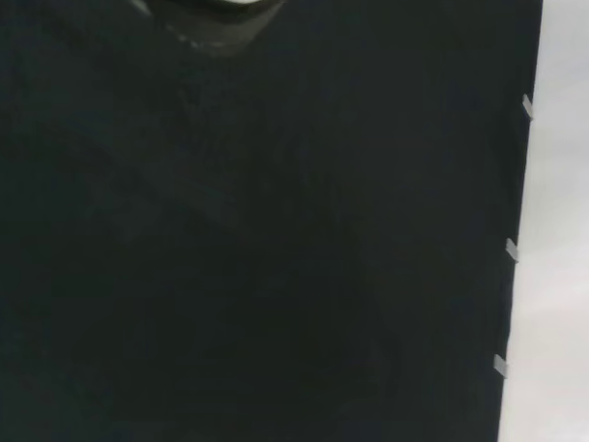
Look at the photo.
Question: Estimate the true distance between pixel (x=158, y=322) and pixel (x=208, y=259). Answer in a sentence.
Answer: The estimated distance from pixel (x=208, y=259) to pixel (x=158, y=322) is 2.2 in.

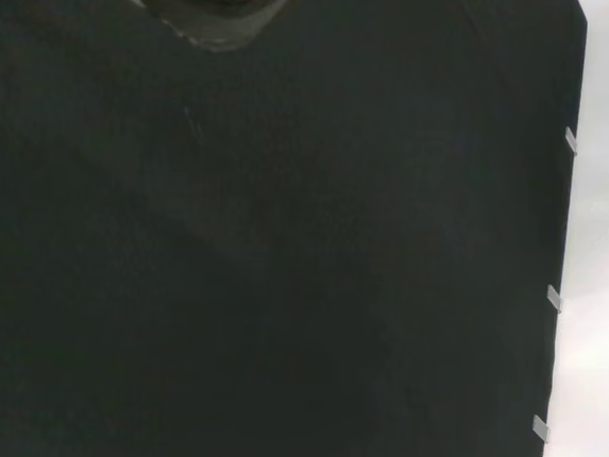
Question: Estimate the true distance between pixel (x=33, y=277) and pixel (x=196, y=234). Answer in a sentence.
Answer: The estimated distance from pixel (x=196, y=234) to pixel (x=33, y=277) is 4.1 in.

